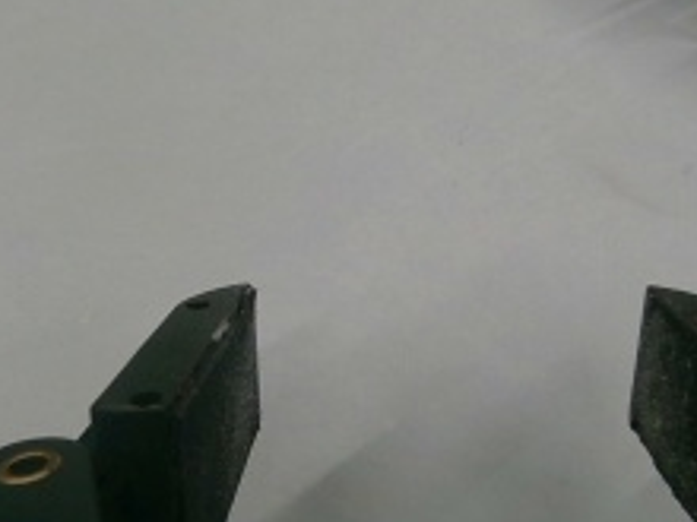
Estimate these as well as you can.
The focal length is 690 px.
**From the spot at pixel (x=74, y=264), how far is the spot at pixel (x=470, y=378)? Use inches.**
3.6in

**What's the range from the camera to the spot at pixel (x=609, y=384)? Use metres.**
0.127m

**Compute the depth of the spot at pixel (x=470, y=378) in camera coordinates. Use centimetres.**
13.0cm

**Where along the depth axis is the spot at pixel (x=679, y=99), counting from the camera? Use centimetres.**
18.1cm

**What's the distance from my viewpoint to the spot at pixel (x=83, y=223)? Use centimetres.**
16.5cm

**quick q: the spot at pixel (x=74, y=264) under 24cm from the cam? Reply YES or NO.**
YES

